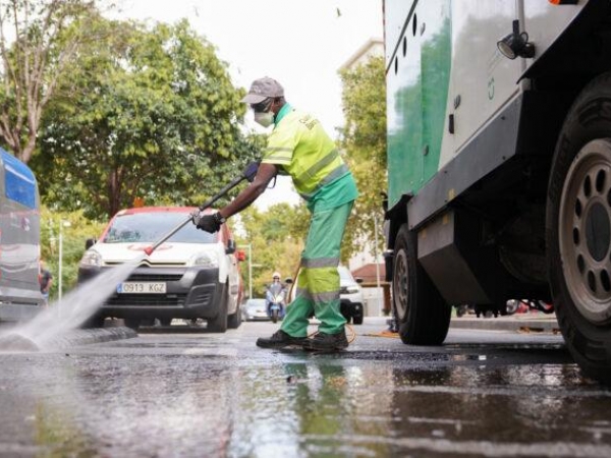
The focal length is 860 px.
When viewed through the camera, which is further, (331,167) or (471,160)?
(331,167)

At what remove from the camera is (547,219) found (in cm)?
364

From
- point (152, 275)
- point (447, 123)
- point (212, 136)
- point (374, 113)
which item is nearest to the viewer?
point (447, 123)

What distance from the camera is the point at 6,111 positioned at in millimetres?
19127

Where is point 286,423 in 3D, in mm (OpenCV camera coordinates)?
(-52, 542, 2382)

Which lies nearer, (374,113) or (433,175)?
(433,175)

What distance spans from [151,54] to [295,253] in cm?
5254

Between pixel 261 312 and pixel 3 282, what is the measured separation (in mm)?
29971

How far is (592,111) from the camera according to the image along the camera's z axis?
10.5 ft

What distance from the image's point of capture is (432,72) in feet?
19.1

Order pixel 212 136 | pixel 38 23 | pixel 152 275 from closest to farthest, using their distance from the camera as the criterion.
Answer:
pixel 152 275, pixel 38 23, pixel 212 136

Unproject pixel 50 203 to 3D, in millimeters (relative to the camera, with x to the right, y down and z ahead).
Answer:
(-6768, -689, 22595)

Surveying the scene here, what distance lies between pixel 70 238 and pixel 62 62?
34.1 metres

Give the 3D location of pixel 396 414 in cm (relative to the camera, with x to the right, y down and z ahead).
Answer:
(27, 55, 255)

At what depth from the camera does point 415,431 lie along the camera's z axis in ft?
7.36

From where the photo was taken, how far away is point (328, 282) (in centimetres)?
592

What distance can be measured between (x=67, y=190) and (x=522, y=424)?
69.1 feet

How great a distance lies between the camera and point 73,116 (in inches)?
838

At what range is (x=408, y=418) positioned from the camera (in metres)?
2.47

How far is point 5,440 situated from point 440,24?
13.7 feet

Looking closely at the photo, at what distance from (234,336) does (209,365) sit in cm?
631

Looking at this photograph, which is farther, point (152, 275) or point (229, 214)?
point (152, 275)

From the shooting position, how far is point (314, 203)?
6.14 meters
